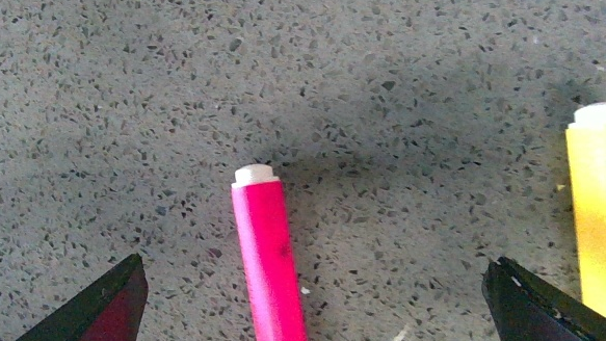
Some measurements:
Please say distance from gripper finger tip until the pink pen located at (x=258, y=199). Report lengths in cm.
3.0 centimetres.

